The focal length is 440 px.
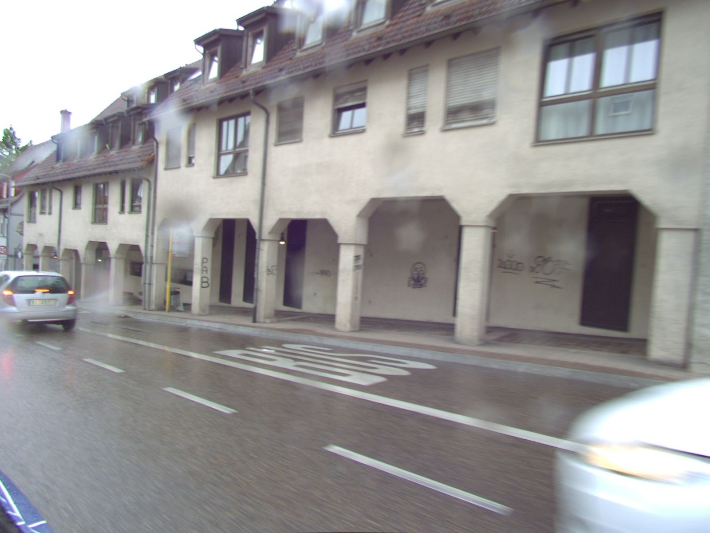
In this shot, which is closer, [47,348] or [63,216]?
[47,348]

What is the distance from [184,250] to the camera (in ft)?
58.3

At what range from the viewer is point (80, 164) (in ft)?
79.8

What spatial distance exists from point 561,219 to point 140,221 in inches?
639

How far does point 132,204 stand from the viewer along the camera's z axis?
64.2ft

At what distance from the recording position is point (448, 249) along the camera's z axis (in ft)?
42.0

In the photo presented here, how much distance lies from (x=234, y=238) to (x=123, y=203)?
221 inches

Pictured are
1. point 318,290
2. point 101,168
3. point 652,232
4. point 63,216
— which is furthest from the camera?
point 63,216

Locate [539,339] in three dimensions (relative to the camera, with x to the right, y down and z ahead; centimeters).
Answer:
(461, 178, 1111)

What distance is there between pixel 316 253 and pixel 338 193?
4.96 meters

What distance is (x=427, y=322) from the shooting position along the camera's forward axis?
13.2 m

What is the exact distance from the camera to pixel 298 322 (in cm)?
1405

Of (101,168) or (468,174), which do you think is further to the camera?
(101,168)

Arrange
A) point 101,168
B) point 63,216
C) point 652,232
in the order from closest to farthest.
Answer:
point 652,232, point 101,168, point 63,216

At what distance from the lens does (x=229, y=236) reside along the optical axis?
19.6 m

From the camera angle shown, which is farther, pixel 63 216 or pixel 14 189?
pixel 14 189

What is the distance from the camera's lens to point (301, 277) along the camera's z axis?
16.7 metres

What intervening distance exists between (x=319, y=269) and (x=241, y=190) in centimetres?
391

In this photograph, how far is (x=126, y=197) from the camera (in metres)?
19.6

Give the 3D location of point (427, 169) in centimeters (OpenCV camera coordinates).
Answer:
(162, -210, 989)

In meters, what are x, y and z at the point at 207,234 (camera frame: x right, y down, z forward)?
(-5.32, -1.11, 15.88)

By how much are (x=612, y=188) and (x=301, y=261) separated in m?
11.2

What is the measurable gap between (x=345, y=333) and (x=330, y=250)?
501 centimetres
